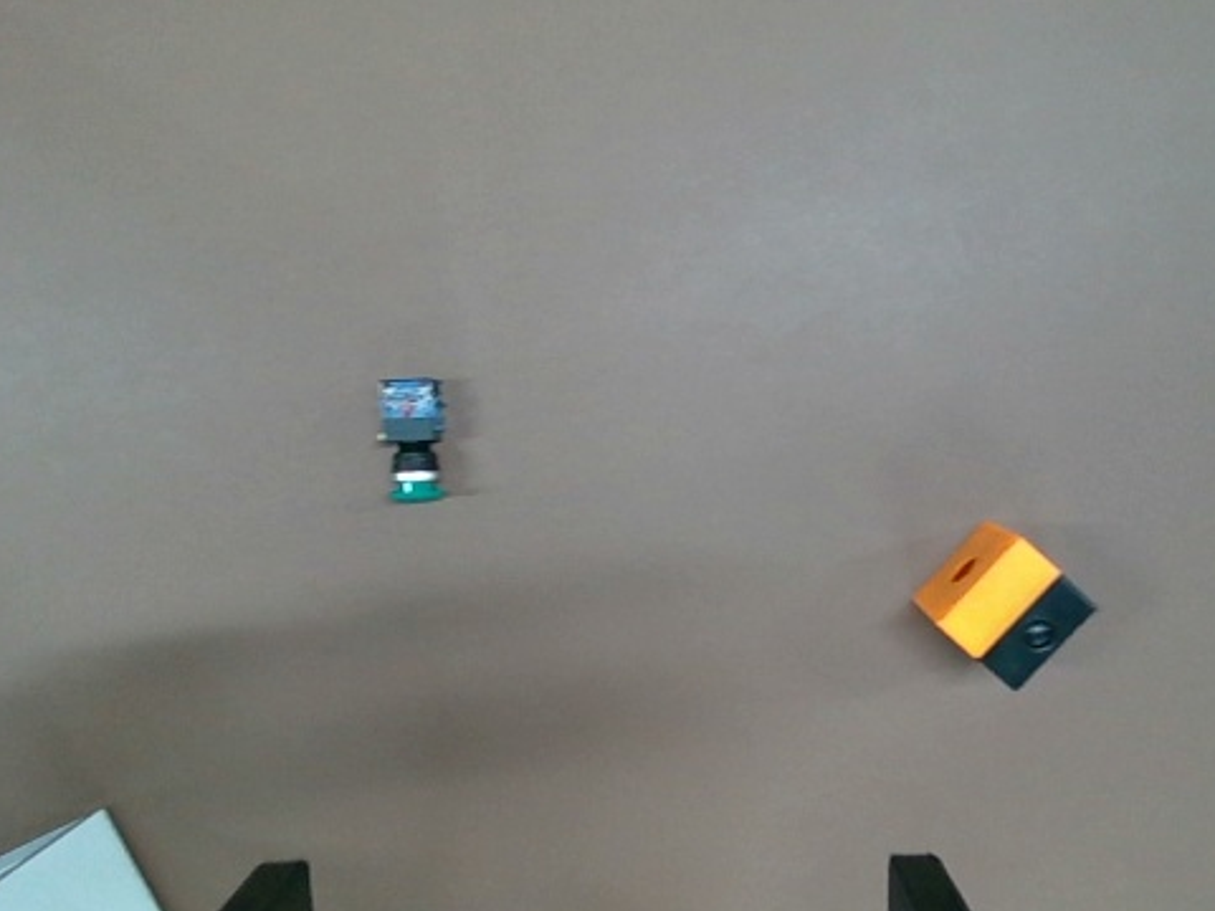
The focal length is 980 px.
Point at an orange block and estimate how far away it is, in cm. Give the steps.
Position in the image: (990, 583)
Opposite edges: (942, 631), (1029, 542)
Size in pixels = sqrt((1029 - 942)^2 + (631 - 542)^2) = 124 px
Actual size ≈ 7.3 cm
Distance from the camera = focal length * actual size / size in pixels = 980 * 7.3 / 124 = 57.7 cm
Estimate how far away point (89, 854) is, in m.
0.658
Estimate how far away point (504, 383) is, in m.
0.648
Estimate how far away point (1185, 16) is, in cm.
60.0
